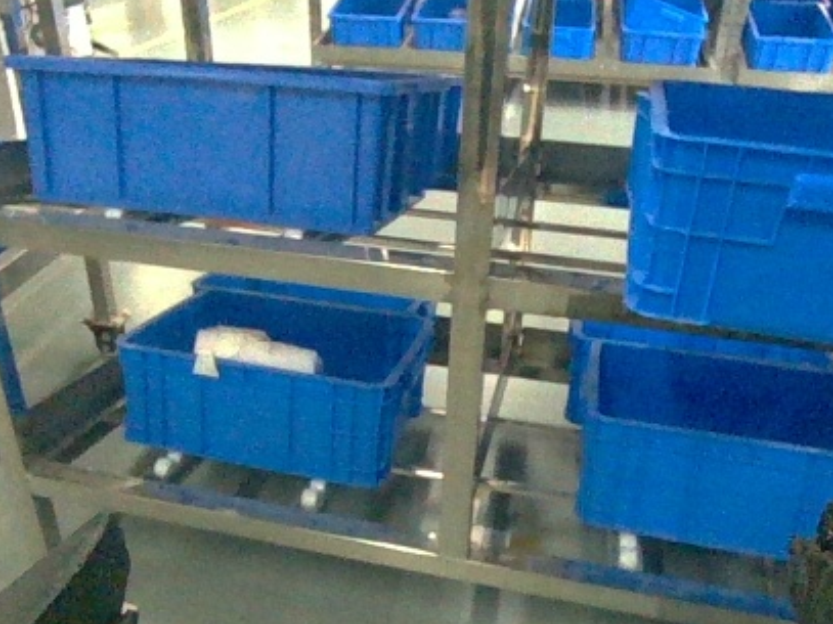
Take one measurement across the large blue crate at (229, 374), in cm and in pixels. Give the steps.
Physical size ≈ 42.0 cm
Edge pixels: (121, 357), (406, 404)
Size in pixels = sqrt((406 - 121)^2 + (404 - 357)^2) = 289 px
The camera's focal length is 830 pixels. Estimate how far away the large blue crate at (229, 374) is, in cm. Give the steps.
Distance from the camera = focal length * physical size / size in pixels = 830 * 42.0 / 289 = 120.6 cm
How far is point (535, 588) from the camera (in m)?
1.07
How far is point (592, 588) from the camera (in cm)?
104.5
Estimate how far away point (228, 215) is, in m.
0.97
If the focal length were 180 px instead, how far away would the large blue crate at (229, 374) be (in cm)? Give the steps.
Distance from the camera = focal length * physical size / size in pixels = 180 * 42.0 / 289 = 26.2 cm
